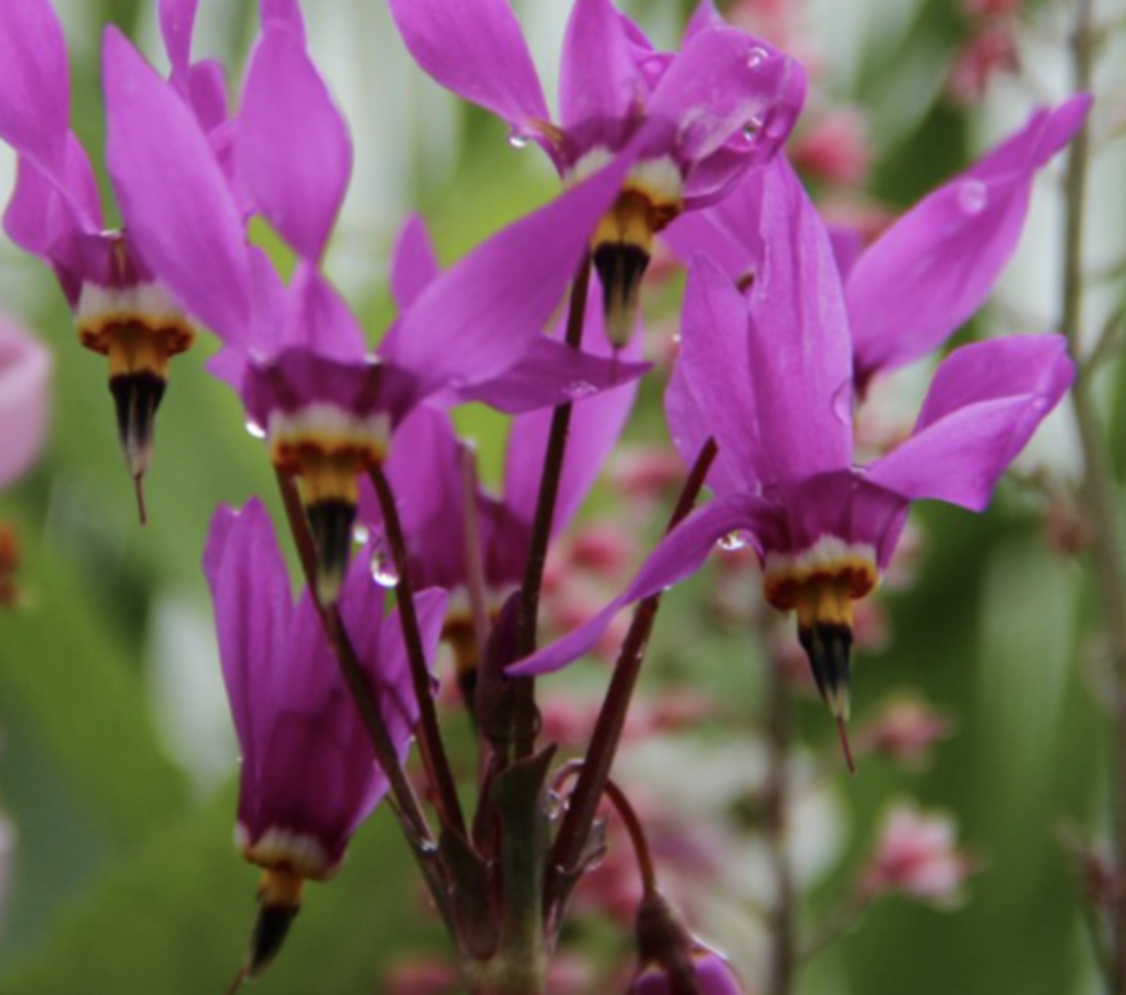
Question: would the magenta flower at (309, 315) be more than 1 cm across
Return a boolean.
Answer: True

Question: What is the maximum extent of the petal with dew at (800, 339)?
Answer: The real-world length of the petal with dew at (800, 339) comes to approximately 1.8 cm.

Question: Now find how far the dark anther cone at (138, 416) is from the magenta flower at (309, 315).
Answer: Between the magenta flower at (309, 315) and the dark anther cone at (138, 416), the distance is 1.6 cm.

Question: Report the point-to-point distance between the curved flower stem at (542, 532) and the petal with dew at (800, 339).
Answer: The actual distance between the curved flower stem at (542, 532) and the petal with dew at (800, 339) is close to 1.8 cm.

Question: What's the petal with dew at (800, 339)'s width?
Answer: The width across the petal with dew at (800, 339) works out to 0.5 cm.

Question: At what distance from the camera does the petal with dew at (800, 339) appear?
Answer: The image puts the petal with dew at (800, 339) at a depth of 18.1 cm.

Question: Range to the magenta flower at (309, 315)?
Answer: From where the picture was taken, the magenta flower at (309, 315) is about 17.2 cm away.

